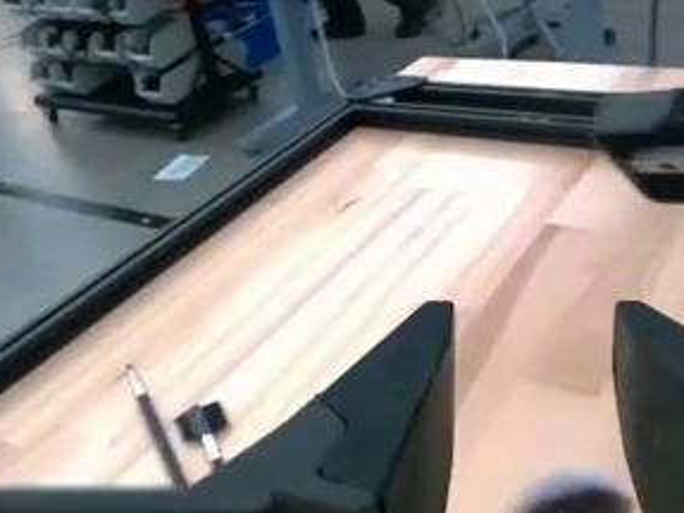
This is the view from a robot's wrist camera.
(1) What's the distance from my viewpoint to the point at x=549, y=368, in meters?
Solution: 0.42 m
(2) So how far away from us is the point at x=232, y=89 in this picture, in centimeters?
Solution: 331 cm
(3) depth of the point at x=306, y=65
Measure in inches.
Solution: 118 in
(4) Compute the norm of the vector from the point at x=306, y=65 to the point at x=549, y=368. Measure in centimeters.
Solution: 271 cm
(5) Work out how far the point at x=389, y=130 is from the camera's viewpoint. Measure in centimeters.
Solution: 73 cm
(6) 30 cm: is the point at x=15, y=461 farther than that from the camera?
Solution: yes
